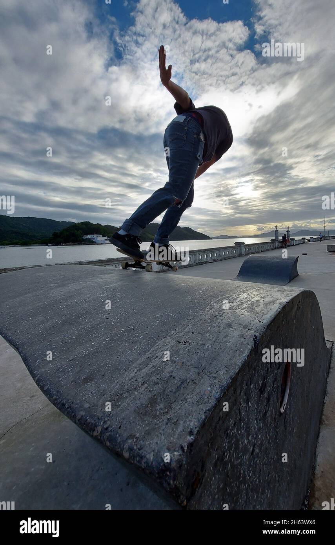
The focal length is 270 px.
**How far does the black sneaker at (x=128, y=244) sit from the skateboard at (x=146, y=261)? Report lengths in cm. Roughly is fine.**
It's about 24 cm.

**How far does the camera sit from the skateboard? Report lengths in cm. Roughly is fine.**
Somewhere near 202 cm.

**What would a ruler say the blue jeans is, lengthwise? Report lengths in cm. Roughly is fine.**
around 87 cm

